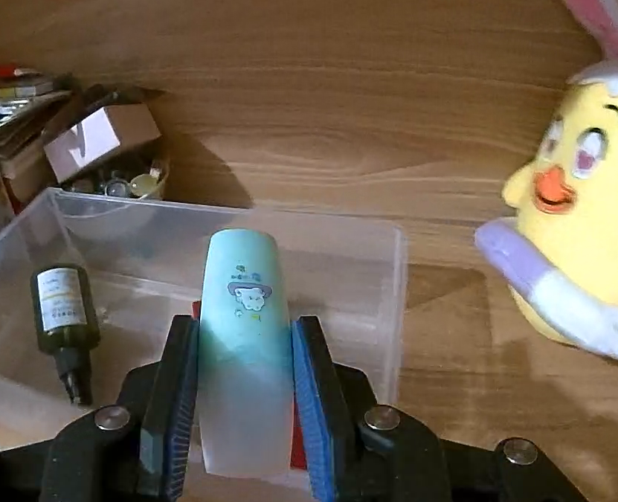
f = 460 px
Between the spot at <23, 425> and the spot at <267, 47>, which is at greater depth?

spot at <267, 47>

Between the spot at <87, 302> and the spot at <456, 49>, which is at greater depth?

spot at <456, 49>

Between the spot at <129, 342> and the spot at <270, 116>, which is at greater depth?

spot at <270, 116>

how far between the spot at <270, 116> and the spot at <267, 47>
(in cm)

5.8

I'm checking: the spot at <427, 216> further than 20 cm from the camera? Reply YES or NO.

YES

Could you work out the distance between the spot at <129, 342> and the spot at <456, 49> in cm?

31.1

